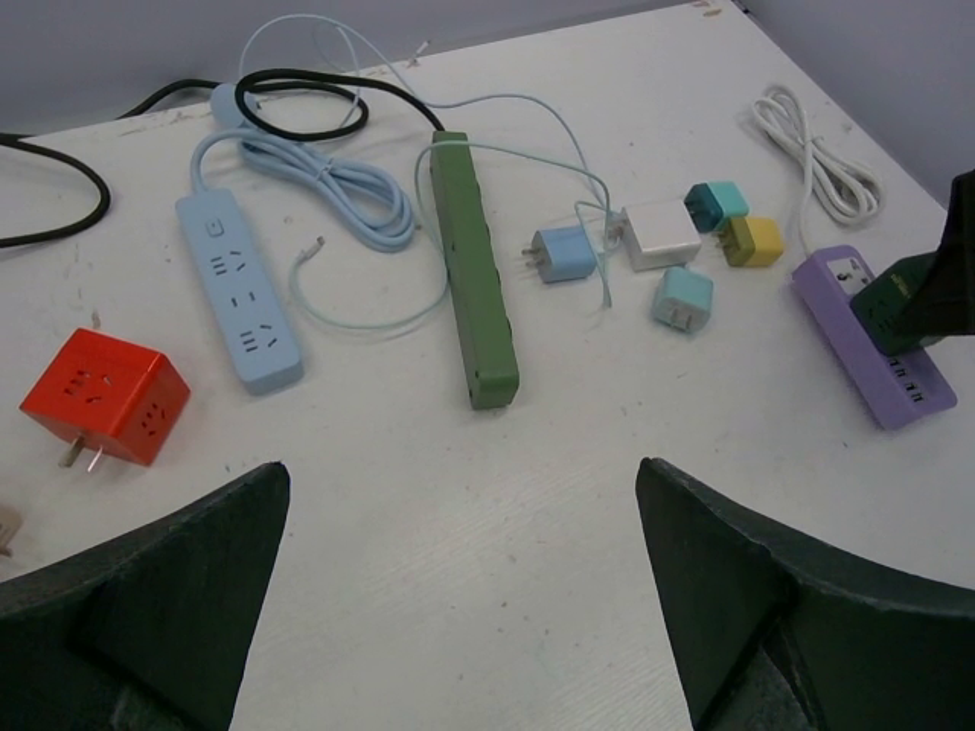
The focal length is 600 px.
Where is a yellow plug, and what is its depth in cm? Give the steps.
Position in the image: (750, 239)
Opposite edges: (721, 242), (782, 242)
Size in the image = 782 − 721 = 61 px
True size ≈ 5.2 cm
Depth = focal length × true size / size in the image = 600 × 5.2 / 61 = 51.1 cm
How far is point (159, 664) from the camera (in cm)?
8.9
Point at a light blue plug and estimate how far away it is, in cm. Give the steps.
Position in the image: (686, 293)
Opposite edges: (656, 289), (711, 309)
Size in the image = √((711 − 656)² + (309 − 289)²) = 59 px
True size ≈ 4.6 cm
Depth = focal length × true size / size in the image = 600 × 4.6 / 59 = 46.8 cm
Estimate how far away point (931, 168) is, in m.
0.674
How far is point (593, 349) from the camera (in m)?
0.480
